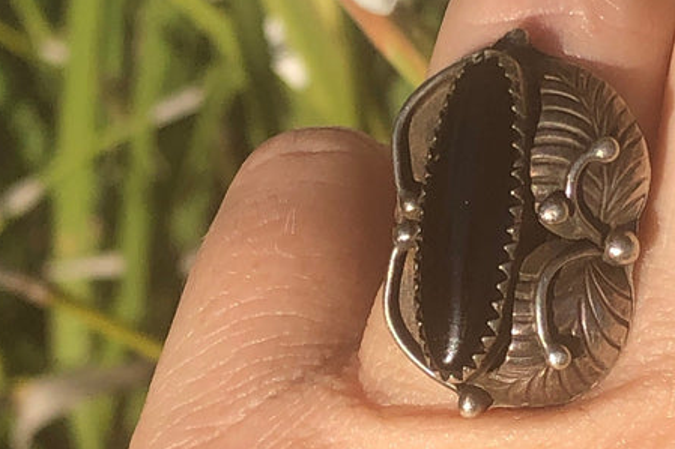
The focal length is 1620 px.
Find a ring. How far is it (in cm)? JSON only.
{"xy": [514, 226], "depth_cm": 12.6}
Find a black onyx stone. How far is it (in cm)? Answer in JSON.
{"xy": [468, 218], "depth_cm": 12.6}
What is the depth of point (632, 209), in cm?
13.1
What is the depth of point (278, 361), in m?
0.149
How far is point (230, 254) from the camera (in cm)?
16.0
